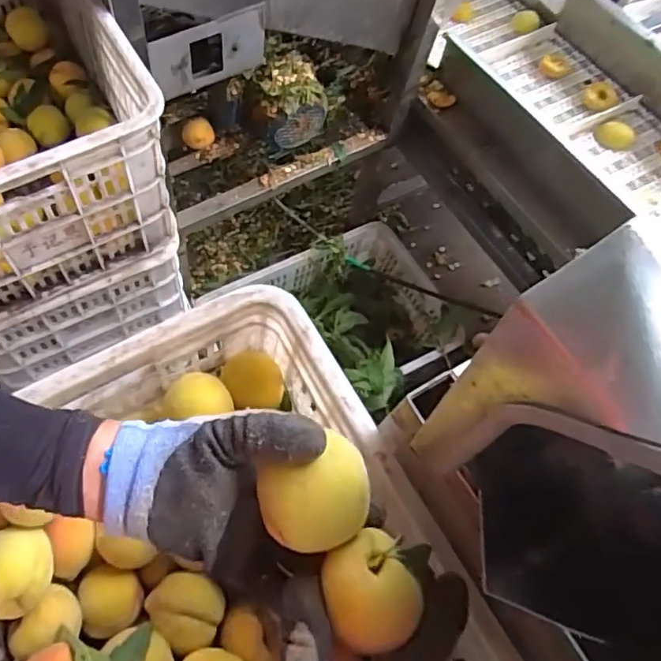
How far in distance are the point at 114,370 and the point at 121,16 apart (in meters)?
0.485

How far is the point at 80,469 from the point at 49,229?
39.6 centimetres

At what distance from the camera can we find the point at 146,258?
794mm

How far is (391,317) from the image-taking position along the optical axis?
1.500 meters

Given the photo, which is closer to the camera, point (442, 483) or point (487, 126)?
point (442, 483)

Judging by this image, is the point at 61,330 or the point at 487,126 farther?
the point at 487,126

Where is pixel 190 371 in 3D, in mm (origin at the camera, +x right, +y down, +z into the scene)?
(-138, 38, 548)

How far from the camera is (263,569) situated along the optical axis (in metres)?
0.371

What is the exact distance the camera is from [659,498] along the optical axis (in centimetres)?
36.9

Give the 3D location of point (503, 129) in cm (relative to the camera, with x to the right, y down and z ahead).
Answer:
(36.0, -43.2, 122.7)

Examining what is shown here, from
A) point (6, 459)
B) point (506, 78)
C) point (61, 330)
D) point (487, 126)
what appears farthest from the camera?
point (506, 78)

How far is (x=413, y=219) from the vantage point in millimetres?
1864

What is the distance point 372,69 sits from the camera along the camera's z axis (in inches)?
49.05

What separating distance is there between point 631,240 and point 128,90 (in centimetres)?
60.2

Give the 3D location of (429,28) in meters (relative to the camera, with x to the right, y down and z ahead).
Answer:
(0.189, -0.582, 1.060)

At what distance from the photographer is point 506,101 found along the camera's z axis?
1203 millimetres

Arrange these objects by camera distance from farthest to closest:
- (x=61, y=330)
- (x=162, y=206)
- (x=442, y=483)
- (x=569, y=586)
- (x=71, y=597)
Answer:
(x=61, y=330), (x=162, y=206), (x=71, y=597), (x=442, y=483), (x=569, y=586)

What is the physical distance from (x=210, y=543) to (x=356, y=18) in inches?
35.44

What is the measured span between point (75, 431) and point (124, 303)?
0.545 meters

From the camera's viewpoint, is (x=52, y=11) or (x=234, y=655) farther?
(x=52, y=11)

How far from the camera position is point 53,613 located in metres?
0.471

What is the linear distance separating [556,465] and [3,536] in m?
0.412

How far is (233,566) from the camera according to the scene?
1.200 ft
